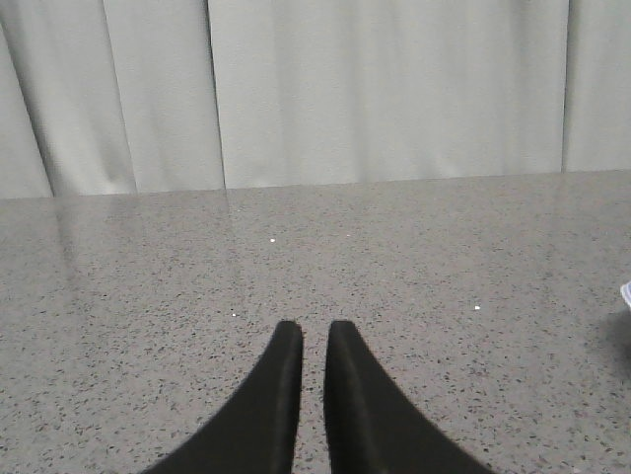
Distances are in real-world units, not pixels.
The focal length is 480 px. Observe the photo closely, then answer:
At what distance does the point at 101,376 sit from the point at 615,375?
281 millimetres

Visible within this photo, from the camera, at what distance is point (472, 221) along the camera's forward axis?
478mm

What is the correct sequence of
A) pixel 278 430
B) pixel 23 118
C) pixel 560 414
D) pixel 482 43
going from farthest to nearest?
pixel 23 118
pixel 482 43
pixel 560 414
pixel 278 430

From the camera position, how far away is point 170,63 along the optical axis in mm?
586

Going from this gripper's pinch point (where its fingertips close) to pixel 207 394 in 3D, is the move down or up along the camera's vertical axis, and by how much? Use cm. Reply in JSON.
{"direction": "down", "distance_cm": 6.2}

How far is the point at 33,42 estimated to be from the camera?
598mm

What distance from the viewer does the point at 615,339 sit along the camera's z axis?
0.936ft

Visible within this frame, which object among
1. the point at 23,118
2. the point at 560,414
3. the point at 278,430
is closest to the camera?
the point at 278,430

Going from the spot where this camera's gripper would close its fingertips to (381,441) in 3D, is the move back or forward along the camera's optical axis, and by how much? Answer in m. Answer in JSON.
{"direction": "back", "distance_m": 0.048}

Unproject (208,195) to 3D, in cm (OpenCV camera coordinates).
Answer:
(-13.8, -2.9, 62.2)

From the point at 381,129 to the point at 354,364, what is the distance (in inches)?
22.36

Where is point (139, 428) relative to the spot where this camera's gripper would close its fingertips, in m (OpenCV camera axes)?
(-0.087, 0.071, 0.126)

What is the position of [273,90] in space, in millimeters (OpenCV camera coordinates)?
(-51, -154, 592)

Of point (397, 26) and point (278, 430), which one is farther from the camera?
point (397, 26)

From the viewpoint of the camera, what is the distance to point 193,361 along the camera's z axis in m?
0.290

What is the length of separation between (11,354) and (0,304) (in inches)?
3.27

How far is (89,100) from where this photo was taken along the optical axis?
0.613 meters

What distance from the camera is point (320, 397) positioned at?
25.4cm

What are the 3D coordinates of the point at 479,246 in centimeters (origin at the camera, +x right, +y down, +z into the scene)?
(14.2, 2.5, 42.2)

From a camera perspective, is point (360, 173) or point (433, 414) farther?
point (360, 173)

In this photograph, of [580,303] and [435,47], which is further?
[435,47]

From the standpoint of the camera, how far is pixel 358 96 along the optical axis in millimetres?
613

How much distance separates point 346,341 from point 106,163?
61.6cm

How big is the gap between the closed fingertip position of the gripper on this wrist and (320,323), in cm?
20.8

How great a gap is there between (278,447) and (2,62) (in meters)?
0.688

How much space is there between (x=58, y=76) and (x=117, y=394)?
0.483 metres

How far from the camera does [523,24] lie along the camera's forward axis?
1.900 ft
